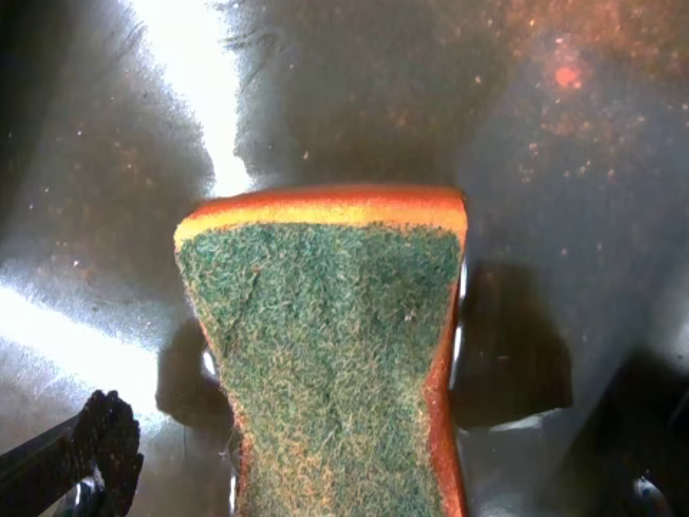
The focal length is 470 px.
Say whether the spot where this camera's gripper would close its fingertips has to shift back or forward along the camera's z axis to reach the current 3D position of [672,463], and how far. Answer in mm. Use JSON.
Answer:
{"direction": "back", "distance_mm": 26}

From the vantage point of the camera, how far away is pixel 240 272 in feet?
0.295

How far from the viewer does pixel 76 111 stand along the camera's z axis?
0.102 metres

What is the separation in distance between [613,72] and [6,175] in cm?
13.3

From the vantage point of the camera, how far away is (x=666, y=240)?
100mm

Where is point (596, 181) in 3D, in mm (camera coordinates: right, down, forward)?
(55, -17, 98)

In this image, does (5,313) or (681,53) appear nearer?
(681,53)

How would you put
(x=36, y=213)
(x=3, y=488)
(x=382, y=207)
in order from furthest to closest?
1. (x=36, y=213)
2. (x=382, y=207)
3. (x=3, y=488)

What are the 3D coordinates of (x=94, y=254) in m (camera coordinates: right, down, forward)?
(-0.057, -0.001, 0.108)

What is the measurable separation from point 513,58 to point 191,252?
0.076 metres

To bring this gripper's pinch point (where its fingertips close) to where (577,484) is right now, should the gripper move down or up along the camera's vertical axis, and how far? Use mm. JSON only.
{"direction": "down", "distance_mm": 21}

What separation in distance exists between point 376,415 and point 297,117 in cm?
6.4

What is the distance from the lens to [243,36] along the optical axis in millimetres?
97

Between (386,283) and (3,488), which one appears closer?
(3,488)

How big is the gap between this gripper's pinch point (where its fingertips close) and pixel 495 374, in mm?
34

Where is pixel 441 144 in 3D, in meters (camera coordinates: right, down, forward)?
(0.021, -0.025, 0.099)

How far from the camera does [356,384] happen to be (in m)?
0.091

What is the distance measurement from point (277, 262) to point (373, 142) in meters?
0.034

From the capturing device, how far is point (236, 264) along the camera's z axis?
0.090 metres

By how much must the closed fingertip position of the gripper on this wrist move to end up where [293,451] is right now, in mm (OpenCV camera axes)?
(-14, 6, 1)

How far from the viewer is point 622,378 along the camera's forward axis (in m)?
0.104

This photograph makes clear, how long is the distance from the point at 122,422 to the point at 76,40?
7.9 cm

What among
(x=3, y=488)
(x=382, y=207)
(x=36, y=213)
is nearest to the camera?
(x=3, y=488)

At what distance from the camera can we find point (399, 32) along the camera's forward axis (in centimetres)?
9.6

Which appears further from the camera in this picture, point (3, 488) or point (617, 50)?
point (617, 50)

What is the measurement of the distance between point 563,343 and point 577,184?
0.036 meters

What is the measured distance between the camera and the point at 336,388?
9.2 cm
